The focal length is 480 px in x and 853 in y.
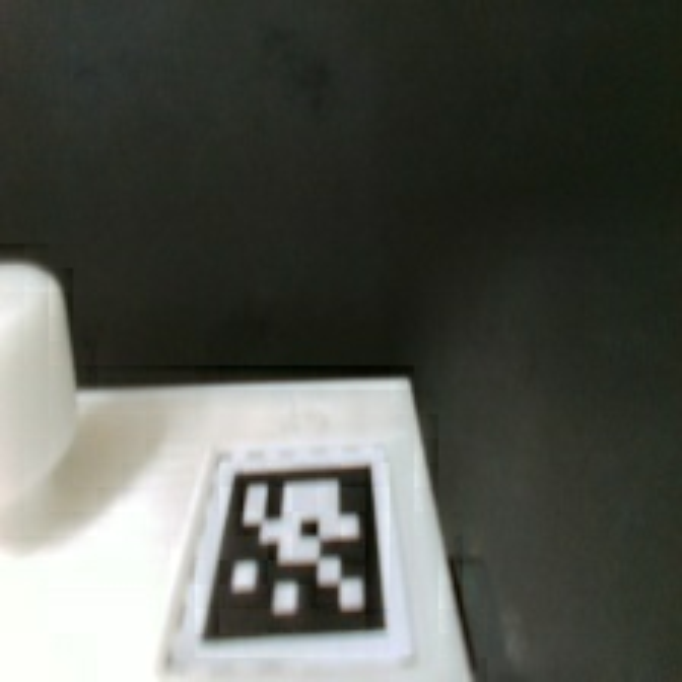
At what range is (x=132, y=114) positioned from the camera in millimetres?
93

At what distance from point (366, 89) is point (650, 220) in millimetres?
59

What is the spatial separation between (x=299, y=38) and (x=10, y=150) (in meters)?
0.06

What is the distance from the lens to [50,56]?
0.297ft

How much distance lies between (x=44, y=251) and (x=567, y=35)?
4.14 inches

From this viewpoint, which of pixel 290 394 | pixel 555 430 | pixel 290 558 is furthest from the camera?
pixel 555 430

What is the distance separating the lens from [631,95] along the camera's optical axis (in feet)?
0.31

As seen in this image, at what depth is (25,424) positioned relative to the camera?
0.210ft

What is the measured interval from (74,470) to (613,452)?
0.10 meters

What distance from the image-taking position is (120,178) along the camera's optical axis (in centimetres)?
9.5

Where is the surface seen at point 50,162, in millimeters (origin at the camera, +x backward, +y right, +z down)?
(-94, -58, -19)

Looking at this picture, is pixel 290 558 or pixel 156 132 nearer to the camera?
pixel 290 558

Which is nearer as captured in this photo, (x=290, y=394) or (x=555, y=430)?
(x=290, y=394)

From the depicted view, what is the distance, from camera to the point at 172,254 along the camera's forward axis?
0.319 ft

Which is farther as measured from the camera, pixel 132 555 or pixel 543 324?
pixel 543 324

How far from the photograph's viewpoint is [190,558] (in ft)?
0.20

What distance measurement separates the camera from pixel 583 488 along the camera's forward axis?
0.11 meters

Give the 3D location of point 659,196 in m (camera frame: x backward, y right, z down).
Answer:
(-0.097, 0.063, -0.016)

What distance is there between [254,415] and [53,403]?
0.094ft

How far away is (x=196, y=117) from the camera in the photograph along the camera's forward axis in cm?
9.3

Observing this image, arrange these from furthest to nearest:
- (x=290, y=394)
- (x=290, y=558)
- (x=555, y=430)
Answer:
(x=555, y=430) → (x=290, y=394) → (x=290, y=558)

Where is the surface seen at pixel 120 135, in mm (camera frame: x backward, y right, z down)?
(-93, -44, -22)

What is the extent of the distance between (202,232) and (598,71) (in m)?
0.08
